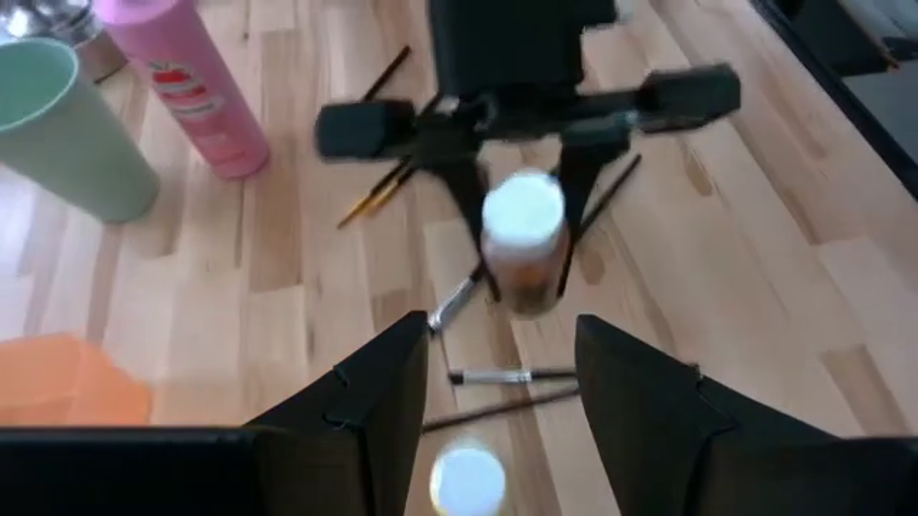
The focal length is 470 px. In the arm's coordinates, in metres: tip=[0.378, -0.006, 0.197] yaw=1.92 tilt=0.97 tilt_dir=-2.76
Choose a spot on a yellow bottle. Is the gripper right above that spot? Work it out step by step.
Yellow bottle: at (466, 480)
Going straight down, the gripper lands at: (502, 488)
Gap right in the picture ≈ -0.014 m
Gap up in the picture ≈ -0.014 m
Picture right, in the arm's axes = (cos(yaw), sin(yaw)) = (cos(1.92), sin(1.92)) = (-0.342, 0.940)
Picture up, in the arm's axes = (-sin(yaw), cos(yaw)) = (-0.940, -0.342)
Move = gap right * picture right + gap up * picture up = -0.014 * (-0.342, 0.940) + (-0.014) * (-0.940, -0.342) = (0.018, -0.008) m
Goal = tip + move = (0.378, -0.006) + (0.018, -0.008) = (0.396, -0.014) m
Distance to move = sqrt(0.018^2 + (-0.008)^2) = 0.01970 m
Lined up (within 0.02 m)? 0.01970 < 0.02, so yes
